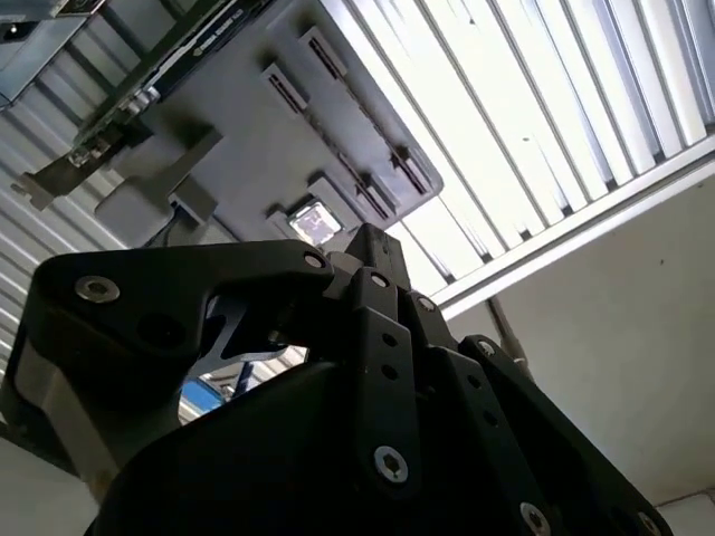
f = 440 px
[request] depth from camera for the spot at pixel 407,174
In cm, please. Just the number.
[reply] 33.4
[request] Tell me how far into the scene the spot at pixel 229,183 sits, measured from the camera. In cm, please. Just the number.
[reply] 36.0
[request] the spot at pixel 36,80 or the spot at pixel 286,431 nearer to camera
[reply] spot at pixel 286,431
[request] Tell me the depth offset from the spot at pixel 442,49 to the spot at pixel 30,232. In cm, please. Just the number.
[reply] 7.7
